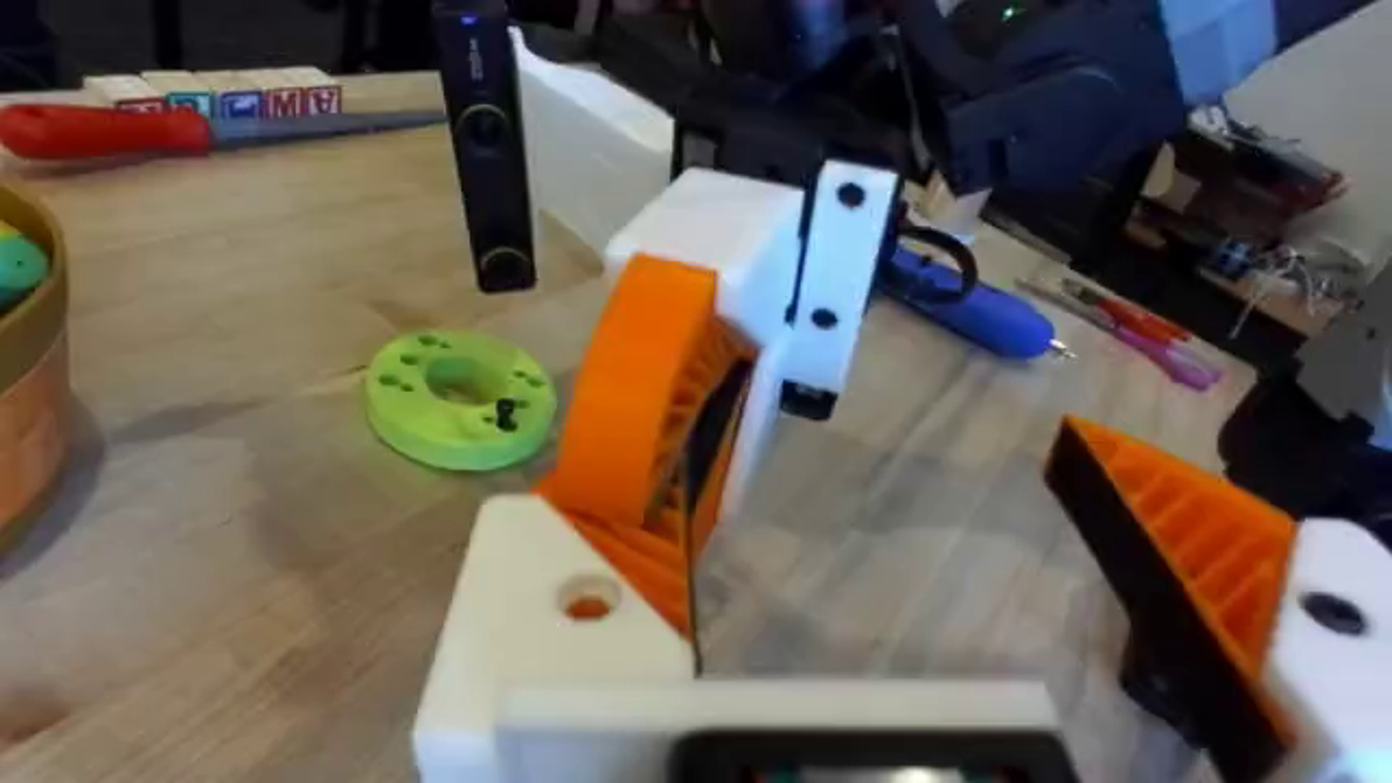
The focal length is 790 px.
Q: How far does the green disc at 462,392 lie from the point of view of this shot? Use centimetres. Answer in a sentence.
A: The scene depth at the green disc at 462,392 is 40.3 centimetres.
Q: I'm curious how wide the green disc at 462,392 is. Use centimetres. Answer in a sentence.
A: To fit around the green disc at 462,392, the fingers should spread 8.6 centimetres.
